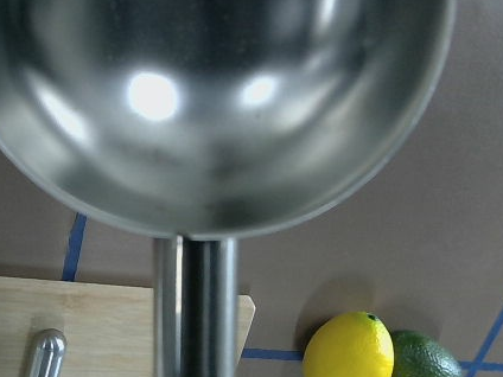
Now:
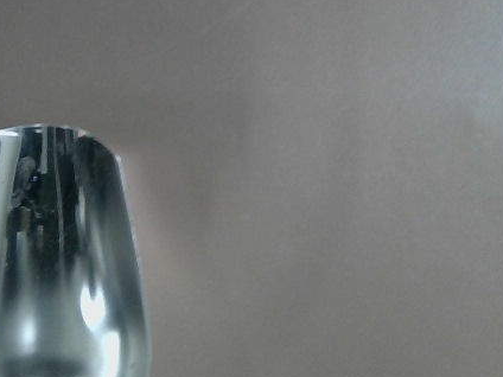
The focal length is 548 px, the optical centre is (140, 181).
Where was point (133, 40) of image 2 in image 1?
out of view
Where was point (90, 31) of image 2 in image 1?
out of view
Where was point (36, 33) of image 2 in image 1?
out of view
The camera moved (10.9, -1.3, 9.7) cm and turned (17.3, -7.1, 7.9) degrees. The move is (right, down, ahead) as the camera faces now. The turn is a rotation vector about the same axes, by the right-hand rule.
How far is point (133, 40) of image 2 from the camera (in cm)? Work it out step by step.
Same point in image 1: out of view, so can't triangulate
Estimated depth ~ 25.8 cm
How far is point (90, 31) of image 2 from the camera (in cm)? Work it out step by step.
Same point in image 1: out of view, so can't triangulate
Estimated depth ~ 25.6 cm
